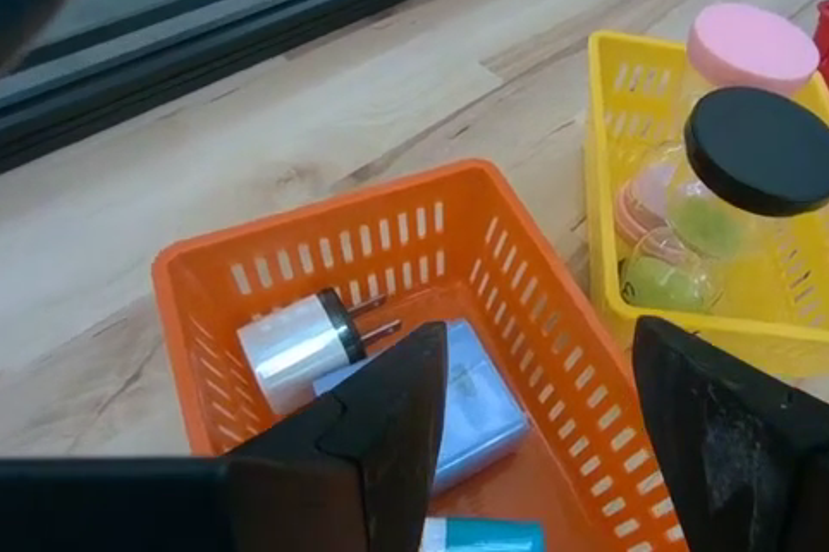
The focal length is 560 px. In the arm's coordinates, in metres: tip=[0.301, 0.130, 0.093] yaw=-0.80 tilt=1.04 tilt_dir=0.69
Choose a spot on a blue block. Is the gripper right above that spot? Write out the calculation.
Blue block: pixel (465, 410)
Where the gripper would land: (487, 492)
Offset right in the image ~ -0.010 m
Offset up in the image ~ 0.017 m
Image right, in the arm's axes = (cos(yaw), sin(yaw)) = (cos(-0.80), sin(-0.80)) = (0.697, -0.717)
Image up, in the arm's axes = (-sin(yaw), cos(yaw)) = (0.717, 0.697)
Move = offset right * image right + offset up * image up = -0.010 * (0.697, -0.717) + 0.017 * (0.717, 0.697) = (0.005, 0.019) m
Target = tip + move = (0.301, 0.130) + (0.005, 0.019) = (0.306, 0.149) m
Distance to move = sqrt(0.005**2 + 0.019**2) = 0.01965 m
Lined up (within 0.02 m)? 0.01965 < 0.02, so yes
